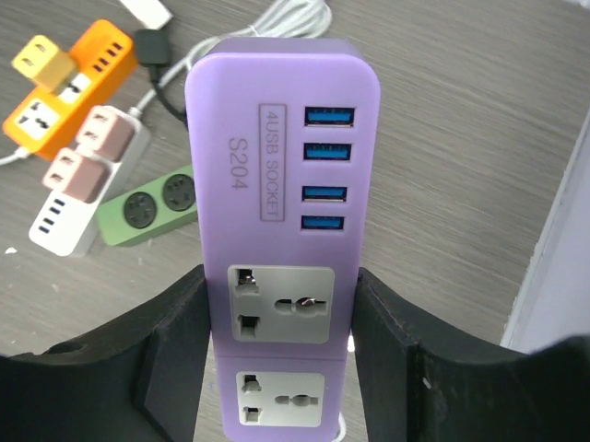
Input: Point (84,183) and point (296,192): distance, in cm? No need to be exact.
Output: about 33 cm
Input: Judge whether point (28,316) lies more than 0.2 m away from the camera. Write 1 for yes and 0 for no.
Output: 1
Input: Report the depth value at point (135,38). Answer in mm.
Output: about 406 mm
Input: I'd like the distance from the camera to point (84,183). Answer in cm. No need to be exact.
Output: about 37 cm
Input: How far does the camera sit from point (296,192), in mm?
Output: about 108 mm
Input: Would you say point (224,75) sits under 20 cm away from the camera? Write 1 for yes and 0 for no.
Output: 1
